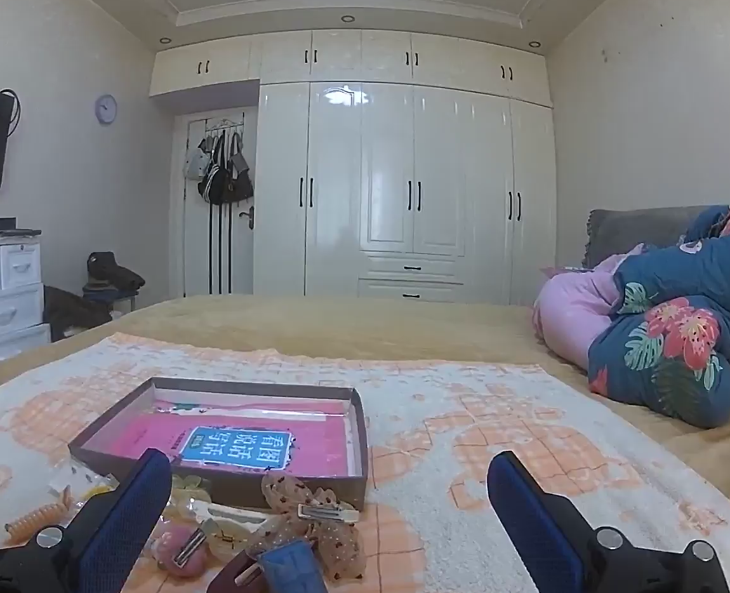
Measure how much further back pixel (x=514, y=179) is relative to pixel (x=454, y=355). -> 6.4 feet.
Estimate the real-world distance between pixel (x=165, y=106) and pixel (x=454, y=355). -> 11.3 feet.
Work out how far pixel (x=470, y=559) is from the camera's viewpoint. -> 0.8 feet.
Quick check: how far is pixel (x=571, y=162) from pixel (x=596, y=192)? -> 1.5 feet.
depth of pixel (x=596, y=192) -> 7.5 feet.
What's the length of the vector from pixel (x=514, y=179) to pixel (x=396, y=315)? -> 6.7 feet.
